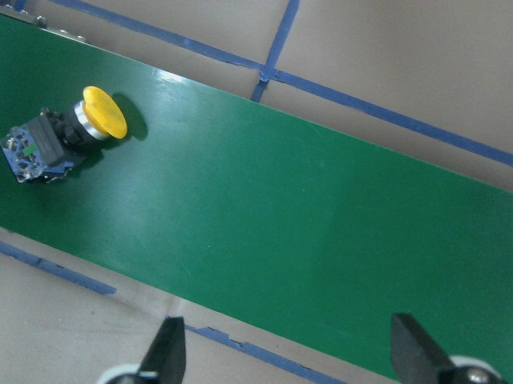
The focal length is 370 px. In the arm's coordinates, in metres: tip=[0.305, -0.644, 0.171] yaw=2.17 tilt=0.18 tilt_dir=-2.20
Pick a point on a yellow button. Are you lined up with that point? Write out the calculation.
Yellow button: pixel (102, 111)
Going straight down, the gripper lands at: (285, 286)
Error right in the picture ≈ -0.122 m
Error up in the picture ≈ 0.122 m
Picture right, in the arm's axes = (cos(yaw), sin(yaw)) = (cos(2.17), sin(2.17)) = (-0.564, 0.826)
Picture up, in the arm's axes = (-sin(yaw), cos(yaw)) = (-0.826, -0.564)
Move = error right · picture right + error up · picture up = -0.122 · (-0.564, 0.826) + 0.122 · (-0.826, -0.564) = (-0.032, -0.170) m
Goal = tip + move = (0.305, -0.644) + (-0.032, -0.170) = (0.273, -0.814) m
Distance to move = √((-0.032)² + (-0.170)²) = 0.173 m
Lined up (within 0.02 m)? 0.173 ≥ 0.02, so no
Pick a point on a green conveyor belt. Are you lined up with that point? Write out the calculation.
Green conveyor belt: pixel (301, 230)
Going straight down, the gripper lands at: (285, 286)
Error right in the picture ≈ 0.012 m
Error up in the picture ≈ 0.039 m
Picture right, in the arm's axes = (cos(yaw), sin(yaw)) = (cos(2.17), sin(2.17)) = (-0.564, 0.826)
Picture up, in the arm's axes = (-sin(yaw), cos(yaw)) = (-0.826, -0.564)
Move = error right · picture right + error up · picture up = 0.012 · (-0.564, 0.826) + 0.039 · (-0.826, -0.564) = (-0.039, -0.012) m
Goal = tip + move = (0.305, -0.644) + (-0.039, -0.012) = (0.266, -0.656) m
Distance to move = √((-0.039)² + (-0.012)²) = 0.041 m
Lined up (within 0.02 m)? 0.041 ≥ 0.02, so no
